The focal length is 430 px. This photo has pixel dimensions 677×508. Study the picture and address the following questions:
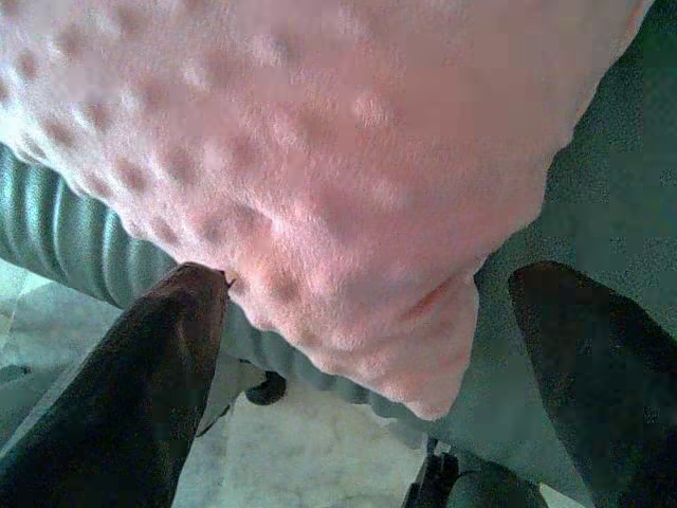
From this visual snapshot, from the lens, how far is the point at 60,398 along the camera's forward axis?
0.058 m

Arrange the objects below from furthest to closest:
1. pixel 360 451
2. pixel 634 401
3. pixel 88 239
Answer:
pixel 360 451
pixel 88 239
pixel 634 401

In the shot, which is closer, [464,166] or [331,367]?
[464,166]

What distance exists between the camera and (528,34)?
0.091 metres

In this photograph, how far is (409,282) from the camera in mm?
102

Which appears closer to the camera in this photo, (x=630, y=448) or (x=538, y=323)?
(x=630, y=448)

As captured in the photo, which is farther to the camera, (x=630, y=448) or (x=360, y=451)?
(x=360, y=451)

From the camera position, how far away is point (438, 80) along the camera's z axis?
87 mm

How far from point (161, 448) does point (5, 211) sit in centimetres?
21.4

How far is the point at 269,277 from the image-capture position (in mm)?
104

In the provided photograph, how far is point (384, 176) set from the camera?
3.47 inches

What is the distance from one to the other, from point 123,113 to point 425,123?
7.4cm

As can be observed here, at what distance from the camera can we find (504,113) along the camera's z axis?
93 mm

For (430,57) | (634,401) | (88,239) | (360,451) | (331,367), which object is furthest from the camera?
(360,451)

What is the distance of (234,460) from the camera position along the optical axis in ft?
2.518

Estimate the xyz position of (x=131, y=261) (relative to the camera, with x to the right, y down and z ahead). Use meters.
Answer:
(-0.100, 0.006, 0.205)

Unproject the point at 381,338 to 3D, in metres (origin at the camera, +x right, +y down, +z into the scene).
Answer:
(0.012, 0.024, 0.114)

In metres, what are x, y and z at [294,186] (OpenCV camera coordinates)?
(-0.009, -0.013, 0.092)

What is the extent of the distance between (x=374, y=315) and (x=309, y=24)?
68mm

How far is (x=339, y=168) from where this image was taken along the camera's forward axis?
8.9 cm

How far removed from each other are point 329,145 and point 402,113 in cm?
1.6

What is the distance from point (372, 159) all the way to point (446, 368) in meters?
0.082

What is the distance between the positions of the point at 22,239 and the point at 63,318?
68.4cm
